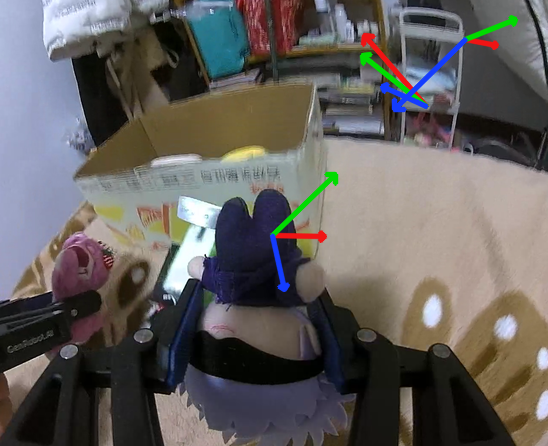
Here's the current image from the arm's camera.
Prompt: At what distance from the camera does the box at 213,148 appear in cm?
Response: 33.0 cm

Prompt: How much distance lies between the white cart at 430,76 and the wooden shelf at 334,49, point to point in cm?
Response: 33.2 cm

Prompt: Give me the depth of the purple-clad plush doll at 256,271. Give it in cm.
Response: 9.2 cm

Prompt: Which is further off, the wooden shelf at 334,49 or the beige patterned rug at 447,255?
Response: the wooden shelf

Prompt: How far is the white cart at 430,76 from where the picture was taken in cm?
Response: 60.7 cm

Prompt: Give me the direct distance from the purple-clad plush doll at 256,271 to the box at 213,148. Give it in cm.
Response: 27.5 cm

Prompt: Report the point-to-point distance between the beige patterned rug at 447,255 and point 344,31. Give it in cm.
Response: 88.6 cm

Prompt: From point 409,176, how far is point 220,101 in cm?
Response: 24.4 cm

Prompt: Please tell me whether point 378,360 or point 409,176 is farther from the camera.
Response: point 409,176

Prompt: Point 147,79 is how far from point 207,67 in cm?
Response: 25.0 cm

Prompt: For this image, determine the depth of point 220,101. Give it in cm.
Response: 28.2 cm

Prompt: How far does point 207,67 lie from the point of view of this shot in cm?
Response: 84.3 cm

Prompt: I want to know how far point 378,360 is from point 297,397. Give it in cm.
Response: 3.2 cm

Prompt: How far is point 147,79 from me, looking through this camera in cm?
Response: 84.3 cm

